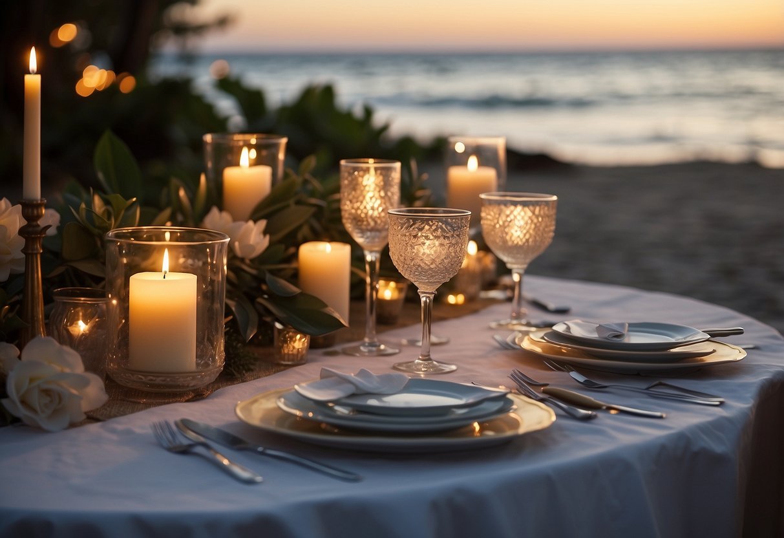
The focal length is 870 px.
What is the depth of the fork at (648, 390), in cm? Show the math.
Edge pixels: (555, 370), (725, 402)
Actual span across the line of sight ≈ 25.0 cm
Apparent span = √((725 − 555)² + (402 − 370)²) = 173 px
Depth = focal length × actual span / apparent span = 870 × 25.0 / 173 = 125.7 cm
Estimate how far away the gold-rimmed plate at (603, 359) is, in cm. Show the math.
Edge pixels: (514, 342), (747, 354)
Actual span across the line of sight ≈ 36.9 cm
Apparent span = √((747 − 514)² + (354 − 342)²) = 233 px
Depth = focal length × actual span / apparent span = 870 × 36.9 / 233 = 137.8 cm
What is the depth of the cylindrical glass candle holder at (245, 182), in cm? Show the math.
Edge pixels: (245, 133), (245, 221)
Actual span across the line of sight ≈ 18.7 cm
Apparent span = 221 − 133 = 88 px
Depth = focal length × actual span / apparent span = 870 × 18.7 / 88 = 184.9 cm
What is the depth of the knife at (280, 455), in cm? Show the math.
Edge pixels: (175, 421), (354, 481)
Actual span across the line of sight ≈ 21.9 cm
Apparent span = √((354 − 175)² + (481 − 421)²) = 189 px
Depth = focal length × actual span / apparent span = 870 × 21.9 / 189 = 100.8 cm
